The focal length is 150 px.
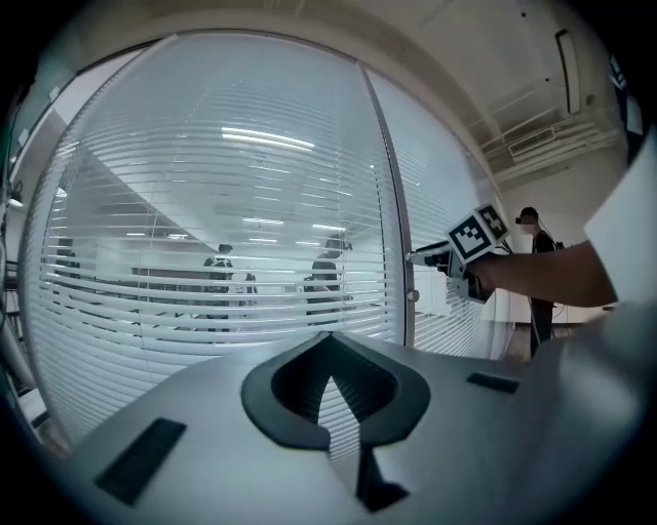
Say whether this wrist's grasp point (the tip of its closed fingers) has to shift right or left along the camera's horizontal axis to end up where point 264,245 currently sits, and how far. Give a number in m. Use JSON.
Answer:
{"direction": "left", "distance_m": 0.111}

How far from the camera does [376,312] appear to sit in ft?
1.037

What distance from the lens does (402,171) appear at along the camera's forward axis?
1.387ft

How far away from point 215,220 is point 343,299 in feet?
0.847

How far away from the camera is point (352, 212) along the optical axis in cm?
32.0

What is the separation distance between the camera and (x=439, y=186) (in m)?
0.532

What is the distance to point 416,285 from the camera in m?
0.384

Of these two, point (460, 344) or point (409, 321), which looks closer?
point (409, 321)

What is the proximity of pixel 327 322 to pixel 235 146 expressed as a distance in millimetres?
376

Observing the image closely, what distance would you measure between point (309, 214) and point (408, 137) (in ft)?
1.915

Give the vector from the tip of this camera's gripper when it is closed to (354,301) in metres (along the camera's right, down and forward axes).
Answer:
(0.042, 0.027, 0.185)

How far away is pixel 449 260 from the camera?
8.98 inches

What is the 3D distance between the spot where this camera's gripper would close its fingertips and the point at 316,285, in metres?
0.159

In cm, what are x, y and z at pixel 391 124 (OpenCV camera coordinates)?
(23.9, -52.3, 45.5)

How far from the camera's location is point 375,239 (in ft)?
1.106

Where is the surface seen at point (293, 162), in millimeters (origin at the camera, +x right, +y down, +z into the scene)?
(-72, -198, 276)

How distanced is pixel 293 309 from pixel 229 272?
0.115 m

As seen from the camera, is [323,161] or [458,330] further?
[458,330]

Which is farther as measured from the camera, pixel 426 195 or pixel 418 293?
pixel 426 195

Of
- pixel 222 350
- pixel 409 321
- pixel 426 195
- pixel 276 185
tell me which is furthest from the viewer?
pixel 426 195

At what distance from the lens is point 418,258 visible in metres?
0.308

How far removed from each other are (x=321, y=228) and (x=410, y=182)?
0.364 m

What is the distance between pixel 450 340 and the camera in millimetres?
454

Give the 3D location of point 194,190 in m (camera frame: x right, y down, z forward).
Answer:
(-0.221, -0.116, 0.194)

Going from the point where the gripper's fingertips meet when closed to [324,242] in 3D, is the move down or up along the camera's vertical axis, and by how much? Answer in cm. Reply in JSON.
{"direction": "up", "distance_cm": 8.7}

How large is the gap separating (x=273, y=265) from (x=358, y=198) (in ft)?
0.770

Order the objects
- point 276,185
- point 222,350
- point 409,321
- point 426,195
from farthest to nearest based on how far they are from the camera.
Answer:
point 426,195
point 409,321
point 276,185
point 222,350
